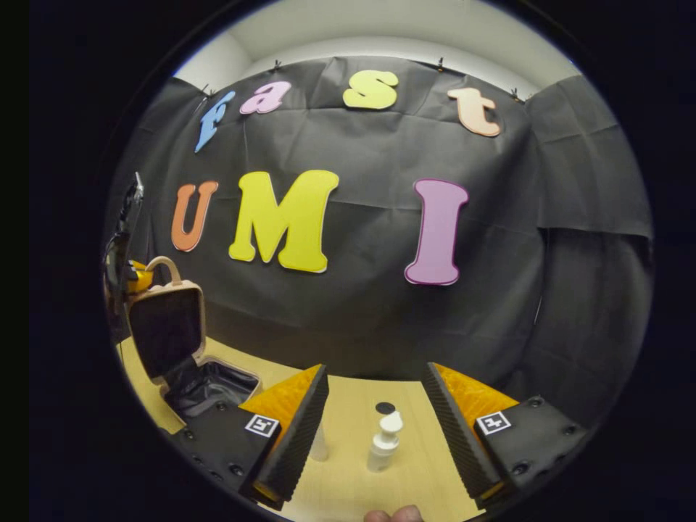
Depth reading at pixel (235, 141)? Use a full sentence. The camera is separated from pixel (235, 141) by 73.4 cm.
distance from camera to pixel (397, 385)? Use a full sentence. The camera is separated from pixel (397, 385) by 67.1 cm.
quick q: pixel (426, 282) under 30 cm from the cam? no
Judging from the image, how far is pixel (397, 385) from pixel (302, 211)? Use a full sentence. Taking depth into account, pixel (397, 385) and pixel (302, 211) are 69.2 cm apart.
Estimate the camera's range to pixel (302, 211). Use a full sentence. The distance from the camera to pixel (302, 211) comes out to 68.7 cm.
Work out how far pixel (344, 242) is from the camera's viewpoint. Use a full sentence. The camera depth at pixel (344, 242) is 67.7 cm.
